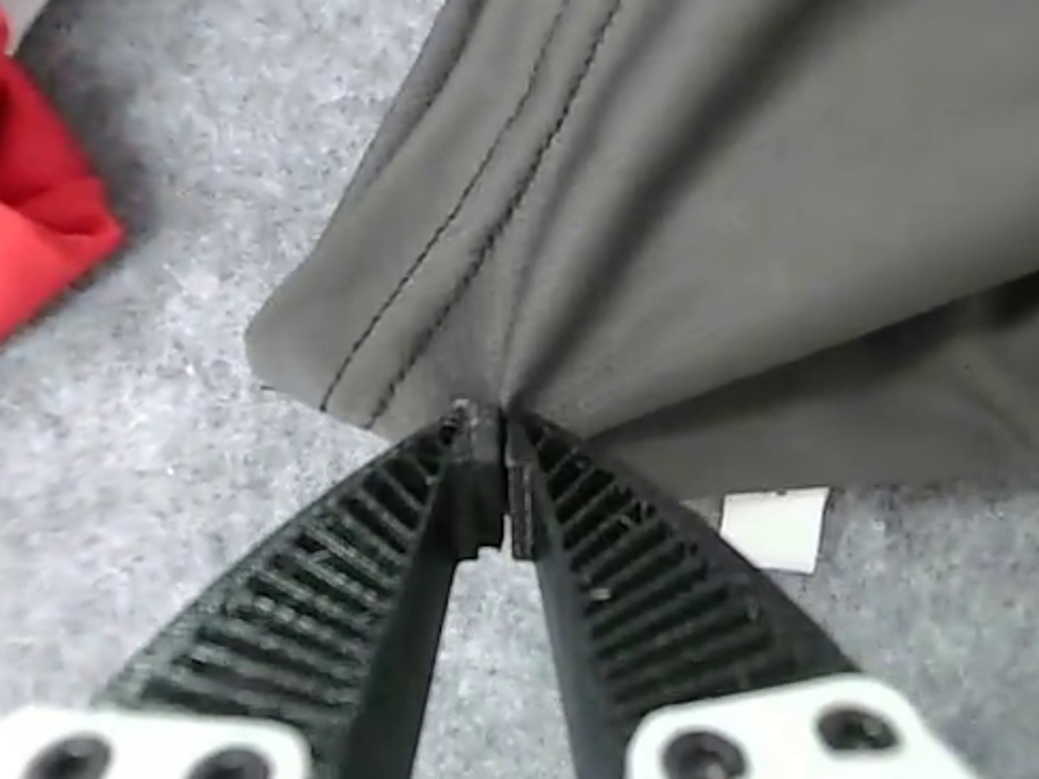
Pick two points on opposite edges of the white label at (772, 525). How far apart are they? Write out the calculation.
True size ≈ 1.6 cm
Edges: (722, 519), (819, 532)
Size in pixels = sqrt((819 - 722)^2 + (532 - 519)^2) = 98 px
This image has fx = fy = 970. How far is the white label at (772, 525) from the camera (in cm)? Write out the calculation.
Distance from the camera = focal length * true size / size in pixels = 970 * 1.6 / 98 = 15.8 cm
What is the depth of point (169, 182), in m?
0.156
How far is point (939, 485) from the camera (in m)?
0.144
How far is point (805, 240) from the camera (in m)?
0.131
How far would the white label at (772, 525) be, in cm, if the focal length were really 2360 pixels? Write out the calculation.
Distance from the camera = focal length * true size / size in pixels = 2360 * 1.6 / 98 = 38.5 cm
